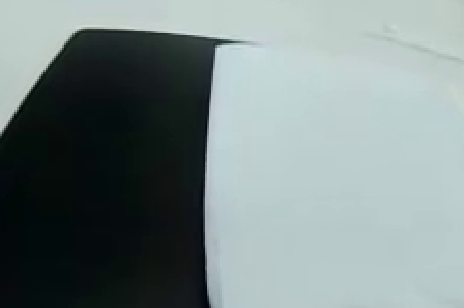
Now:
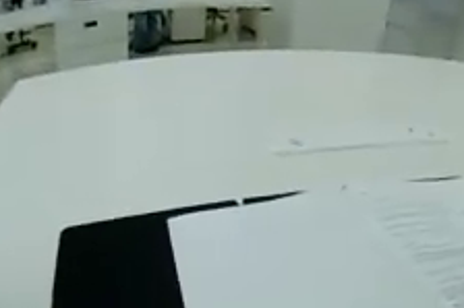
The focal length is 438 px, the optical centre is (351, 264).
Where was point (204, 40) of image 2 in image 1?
out of view
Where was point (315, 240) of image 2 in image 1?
[404, 122]
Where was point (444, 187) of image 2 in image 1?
out of view
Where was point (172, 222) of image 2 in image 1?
[223, 50]
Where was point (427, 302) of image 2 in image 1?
out of view
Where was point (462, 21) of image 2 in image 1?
out of view
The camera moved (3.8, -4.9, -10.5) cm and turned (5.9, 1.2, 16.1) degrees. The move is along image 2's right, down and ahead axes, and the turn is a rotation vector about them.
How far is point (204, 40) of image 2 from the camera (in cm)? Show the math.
In image 1: out of view, so can't triangulate
Estimated depth ≈ 440.1 cm
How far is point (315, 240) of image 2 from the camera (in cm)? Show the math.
In image 1: (404, 122)
Lens distortion: too large to triangulate
Estimated depth ≈ 39.2 cm
